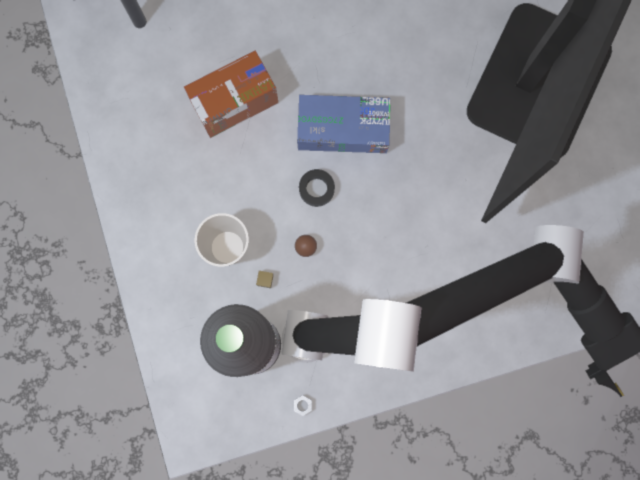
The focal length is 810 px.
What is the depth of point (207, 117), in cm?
118.3
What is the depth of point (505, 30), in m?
1.27
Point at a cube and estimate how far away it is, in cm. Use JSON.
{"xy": [264, 279], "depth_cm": 119.8}
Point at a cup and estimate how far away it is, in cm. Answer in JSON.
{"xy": [221, 239], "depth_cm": 122.5}
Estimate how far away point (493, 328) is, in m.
1.21
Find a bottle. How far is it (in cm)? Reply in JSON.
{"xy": [239, 341], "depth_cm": 89.7}
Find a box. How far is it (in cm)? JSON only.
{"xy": [343, 124], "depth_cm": 120.6}
